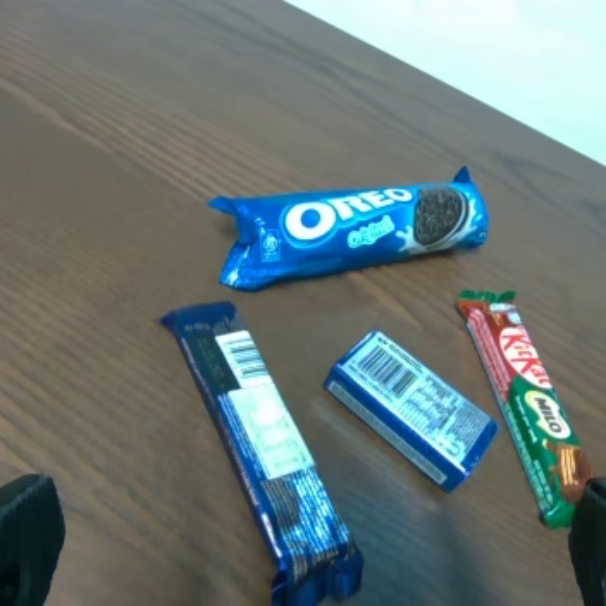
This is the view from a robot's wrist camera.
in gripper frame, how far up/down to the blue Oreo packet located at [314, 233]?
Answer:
down by 22 millimeters
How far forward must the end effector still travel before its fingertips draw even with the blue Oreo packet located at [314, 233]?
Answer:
214 millimeters
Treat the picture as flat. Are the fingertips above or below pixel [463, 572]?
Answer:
above
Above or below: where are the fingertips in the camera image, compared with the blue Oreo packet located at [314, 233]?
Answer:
below
